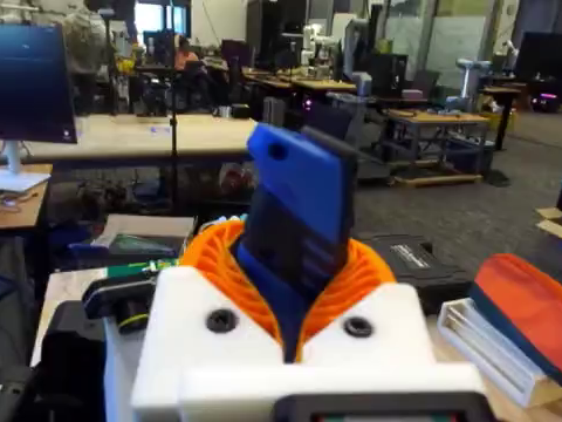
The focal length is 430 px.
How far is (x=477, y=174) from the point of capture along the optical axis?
174.76 inches

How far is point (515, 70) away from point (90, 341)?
6.36m

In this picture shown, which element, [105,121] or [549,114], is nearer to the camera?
[105,121]

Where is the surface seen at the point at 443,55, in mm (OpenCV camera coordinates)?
(2035, -1950, 5342)

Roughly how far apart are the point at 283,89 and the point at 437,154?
1.83 metres

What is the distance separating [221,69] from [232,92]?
1.035ft

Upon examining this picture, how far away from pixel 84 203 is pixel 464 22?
15.625ft

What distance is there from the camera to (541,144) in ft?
18.94

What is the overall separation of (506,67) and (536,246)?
330.8 cm

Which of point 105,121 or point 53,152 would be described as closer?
point 53,152

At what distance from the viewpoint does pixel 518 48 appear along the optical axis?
5.38 m

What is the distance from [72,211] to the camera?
2464 millimetres

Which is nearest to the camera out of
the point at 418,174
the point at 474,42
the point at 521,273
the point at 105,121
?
the point at 521,273

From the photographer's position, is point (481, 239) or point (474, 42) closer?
point (481, 239)

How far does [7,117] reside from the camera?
4.694 feet

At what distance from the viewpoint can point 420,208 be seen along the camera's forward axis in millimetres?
3643

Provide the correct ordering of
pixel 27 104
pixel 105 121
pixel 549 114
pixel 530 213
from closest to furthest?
1. pixel 27 104
2. pixel 105 121
3. pixel 530 213
4. pixel 549 114

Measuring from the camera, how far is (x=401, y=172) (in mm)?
4322

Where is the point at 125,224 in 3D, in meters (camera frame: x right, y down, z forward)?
(-0.434, 0.038, 1.201)

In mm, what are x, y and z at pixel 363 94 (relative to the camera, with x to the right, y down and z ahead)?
(758, -1071, 3915)

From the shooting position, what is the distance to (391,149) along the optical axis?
4634 millimetres

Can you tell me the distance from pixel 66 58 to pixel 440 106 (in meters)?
4.12

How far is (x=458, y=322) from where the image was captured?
718 mm
